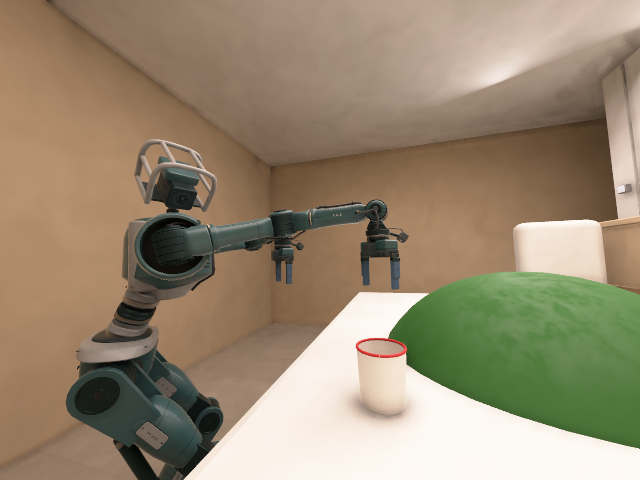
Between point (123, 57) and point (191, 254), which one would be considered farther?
point (123, 57)

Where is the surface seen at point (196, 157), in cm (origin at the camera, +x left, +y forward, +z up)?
(43.5, 84.6, 29.0)

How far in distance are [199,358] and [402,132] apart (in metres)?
3.638

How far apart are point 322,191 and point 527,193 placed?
9.160 feet

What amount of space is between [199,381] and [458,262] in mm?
3332

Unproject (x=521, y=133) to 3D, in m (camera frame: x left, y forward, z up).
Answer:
(-2.680, 3.195, 1.417)

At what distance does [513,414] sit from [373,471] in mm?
305

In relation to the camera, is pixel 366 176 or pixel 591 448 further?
pixel 366 176

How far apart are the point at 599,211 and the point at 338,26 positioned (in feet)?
12.004

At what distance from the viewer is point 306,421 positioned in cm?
43.8

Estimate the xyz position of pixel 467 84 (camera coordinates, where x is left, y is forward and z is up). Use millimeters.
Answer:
(-1425, 2320, 1502)

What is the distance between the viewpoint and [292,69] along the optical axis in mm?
2089

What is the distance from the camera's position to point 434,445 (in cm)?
37.6

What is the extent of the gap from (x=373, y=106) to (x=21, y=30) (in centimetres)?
263.5

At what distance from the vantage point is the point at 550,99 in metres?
2.574

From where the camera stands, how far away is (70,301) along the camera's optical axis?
1.550 meters

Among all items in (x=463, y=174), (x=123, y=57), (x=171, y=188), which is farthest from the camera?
(x=463, y=174)

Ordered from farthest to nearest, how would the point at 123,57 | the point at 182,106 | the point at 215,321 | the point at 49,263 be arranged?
the point at 215,321
the point at 182,106
the point at 123,57
the point at 49,263

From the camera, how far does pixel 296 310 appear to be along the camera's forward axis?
3.938 metres

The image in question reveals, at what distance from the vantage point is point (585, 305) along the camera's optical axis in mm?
534

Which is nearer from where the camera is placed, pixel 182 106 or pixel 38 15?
pixel 38 15

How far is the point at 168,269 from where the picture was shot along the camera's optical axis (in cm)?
66.9

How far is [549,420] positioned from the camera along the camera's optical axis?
0.417 meters
